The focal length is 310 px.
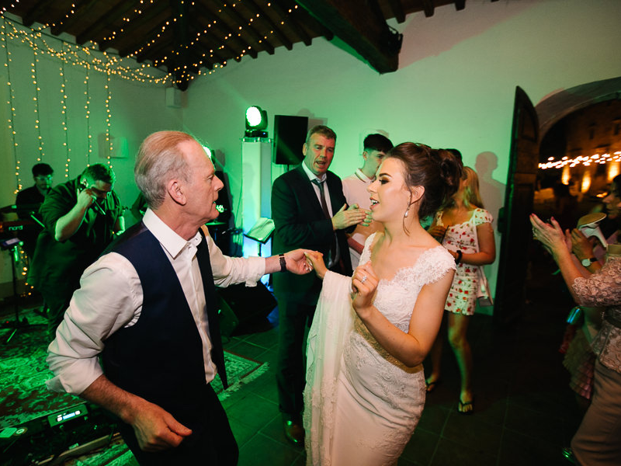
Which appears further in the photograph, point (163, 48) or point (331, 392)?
point (163, 48)

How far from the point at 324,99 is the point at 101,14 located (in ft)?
13.3

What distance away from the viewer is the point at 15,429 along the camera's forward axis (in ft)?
5.98

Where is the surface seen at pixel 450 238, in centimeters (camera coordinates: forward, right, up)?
(279, 122, -5)

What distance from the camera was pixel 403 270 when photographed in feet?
4.85

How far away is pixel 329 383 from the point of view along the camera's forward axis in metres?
1.65

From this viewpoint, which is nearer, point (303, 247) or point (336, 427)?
point (336, 427)

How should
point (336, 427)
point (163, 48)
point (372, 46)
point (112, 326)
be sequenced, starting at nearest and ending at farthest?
point (112, 326)
point (336, 427)
point (372, 46)
point (163, 48)

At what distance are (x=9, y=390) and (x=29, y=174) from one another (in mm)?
4115

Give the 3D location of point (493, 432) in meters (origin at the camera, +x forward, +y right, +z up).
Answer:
(2.48, 1.41, -1.54)

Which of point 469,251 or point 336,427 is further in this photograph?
point 469,251

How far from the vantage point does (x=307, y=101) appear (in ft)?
19.9

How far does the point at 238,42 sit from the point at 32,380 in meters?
6.29

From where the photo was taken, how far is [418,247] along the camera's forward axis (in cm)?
153

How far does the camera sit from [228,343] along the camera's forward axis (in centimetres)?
369

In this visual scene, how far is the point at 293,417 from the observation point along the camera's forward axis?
7.53 feet

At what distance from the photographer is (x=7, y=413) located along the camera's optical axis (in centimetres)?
242

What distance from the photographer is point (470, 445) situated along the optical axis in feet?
7.65

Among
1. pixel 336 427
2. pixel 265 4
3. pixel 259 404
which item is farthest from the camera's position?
pixel 265 4

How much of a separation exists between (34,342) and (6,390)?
974 mm

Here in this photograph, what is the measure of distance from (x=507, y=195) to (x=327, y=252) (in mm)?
2795

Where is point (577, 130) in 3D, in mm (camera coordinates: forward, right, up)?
(9589, 7858, 3024)

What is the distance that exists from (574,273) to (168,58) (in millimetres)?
8052
